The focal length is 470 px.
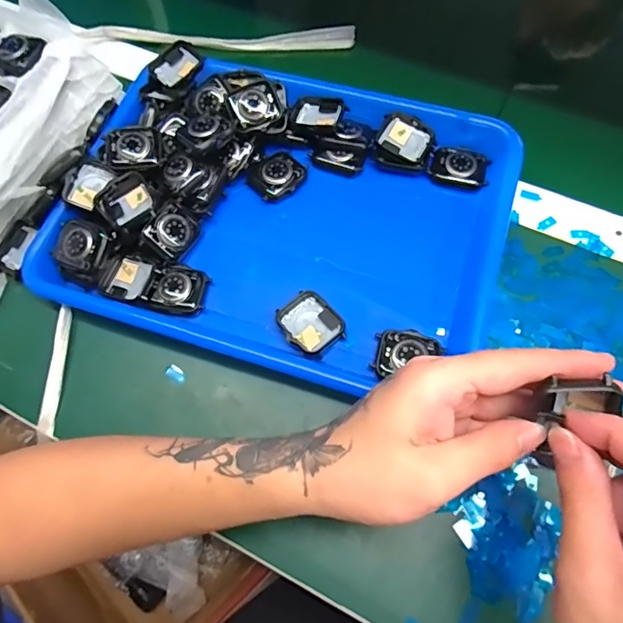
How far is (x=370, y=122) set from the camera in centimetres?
40.5

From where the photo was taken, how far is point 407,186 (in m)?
0.386

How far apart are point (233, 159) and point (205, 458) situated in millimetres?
245

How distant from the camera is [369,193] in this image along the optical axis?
0.389 m

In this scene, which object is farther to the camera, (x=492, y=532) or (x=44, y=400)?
(x=44, y=400)

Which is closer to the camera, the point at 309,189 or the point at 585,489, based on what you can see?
the point at 585,489

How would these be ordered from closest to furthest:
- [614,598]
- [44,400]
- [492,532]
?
1. [614,598]
2. [492,532]
3. [44,400]

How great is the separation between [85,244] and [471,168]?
303 mm

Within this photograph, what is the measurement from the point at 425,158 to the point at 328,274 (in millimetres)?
128

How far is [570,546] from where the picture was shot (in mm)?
192

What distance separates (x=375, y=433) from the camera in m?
0.212

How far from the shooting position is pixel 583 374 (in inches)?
8.28

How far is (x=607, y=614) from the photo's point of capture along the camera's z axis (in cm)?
17.2

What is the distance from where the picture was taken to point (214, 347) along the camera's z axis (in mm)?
340

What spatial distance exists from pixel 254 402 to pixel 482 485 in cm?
16.0

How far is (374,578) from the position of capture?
28.8 cm

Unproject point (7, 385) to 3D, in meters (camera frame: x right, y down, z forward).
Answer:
(-0.217, 0.053, 0.334)

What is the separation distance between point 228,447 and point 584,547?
0.543 feet

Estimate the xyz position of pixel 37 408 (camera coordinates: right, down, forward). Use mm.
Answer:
(-189, 67, 323)

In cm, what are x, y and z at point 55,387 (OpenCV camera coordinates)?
(-18.1, 5.4, 33.1)

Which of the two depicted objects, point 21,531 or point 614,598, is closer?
point 614,598

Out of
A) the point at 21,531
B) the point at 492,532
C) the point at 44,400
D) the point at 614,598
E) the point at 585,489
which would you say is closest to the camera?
the point at 614,598

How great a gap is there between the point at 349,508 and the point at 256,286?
189mm
